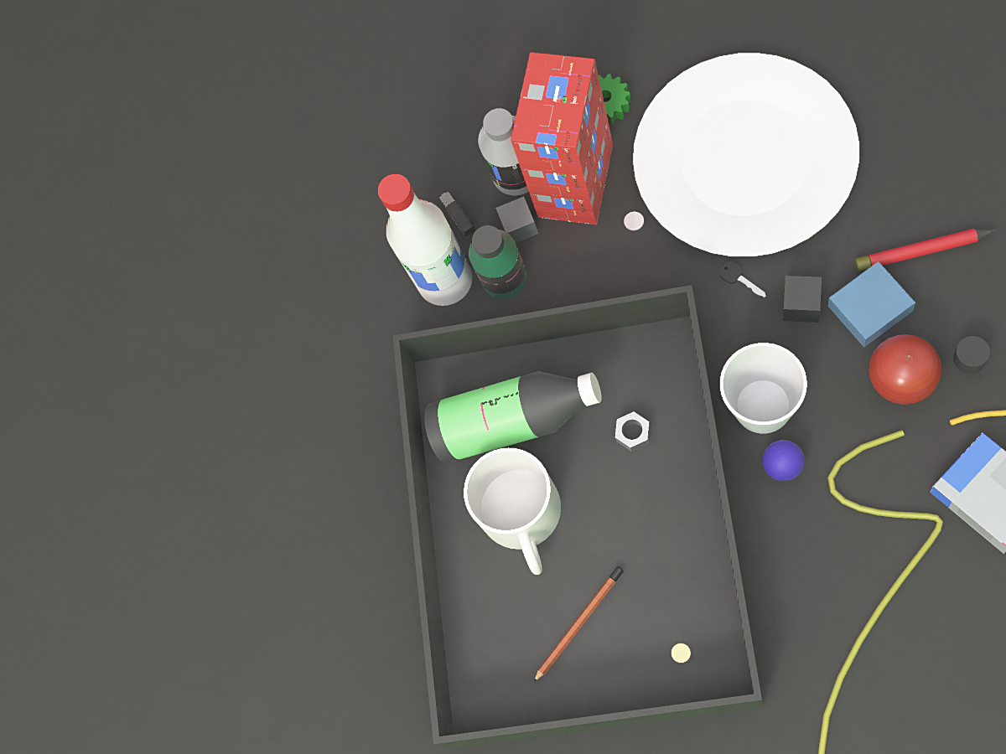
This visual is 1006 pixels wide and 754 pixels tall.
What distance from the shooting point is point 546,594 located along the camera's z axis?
4.787ft

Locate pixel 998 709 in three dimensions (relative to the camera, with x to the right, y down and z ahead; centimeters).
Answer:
(45.2, 30.4, 136.3)

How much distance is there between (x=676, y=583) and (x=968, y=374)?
1.154 ft

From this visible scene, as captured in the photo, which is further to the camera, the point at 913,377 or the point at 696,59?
the point at 696,59

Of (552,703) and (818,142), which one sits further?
(818,142)

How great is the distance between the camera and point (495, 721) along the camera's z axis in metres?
1.431

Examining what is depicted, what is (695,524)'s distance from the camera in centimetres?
145.5

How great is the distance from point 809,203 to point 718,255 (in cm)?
10.6

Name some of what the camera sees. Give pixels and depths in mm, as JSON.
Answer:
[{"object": "cap", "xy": [971, 354], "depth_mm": 1439}, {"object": "marker", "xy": [921, 248], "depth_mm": 1489}]

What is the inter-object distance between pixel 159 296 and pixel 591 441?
505 millimetres

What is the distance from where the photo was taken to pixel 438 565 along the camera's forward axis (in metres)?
1.485

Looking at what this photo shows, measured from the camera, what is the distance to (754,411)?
1.477m

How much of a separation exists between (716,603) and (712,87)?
1.793ft

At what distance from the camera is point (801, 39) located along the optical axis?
1.592 meters

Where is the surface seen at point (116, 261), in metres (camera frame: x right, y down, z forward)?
(-0.428, -0.127, 1.650)

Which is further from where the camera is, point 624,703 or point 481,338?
point 481,338

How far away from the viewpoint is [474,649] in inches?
57.26

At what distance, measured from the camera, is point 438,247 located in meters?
1.442
